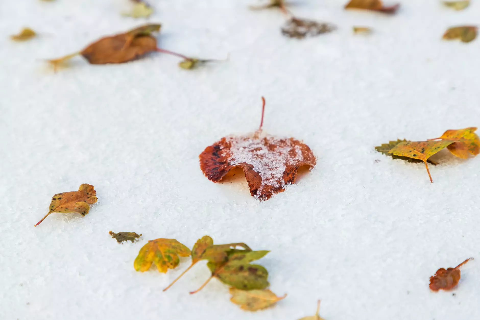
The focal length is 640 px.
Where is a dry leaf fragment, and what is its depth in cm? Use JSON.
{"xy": [257, 160], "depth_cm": 30.3}
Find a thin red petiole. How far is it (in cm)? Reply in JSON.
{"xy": [262, 112], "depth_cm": 31.6}
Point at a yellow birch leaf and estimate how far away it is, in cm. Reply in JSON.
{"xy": [420, 150], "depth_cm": 29.6}
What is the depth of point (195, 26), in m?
0.406
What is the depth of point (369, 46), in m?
0.379
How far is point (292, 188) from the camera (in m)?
0.292
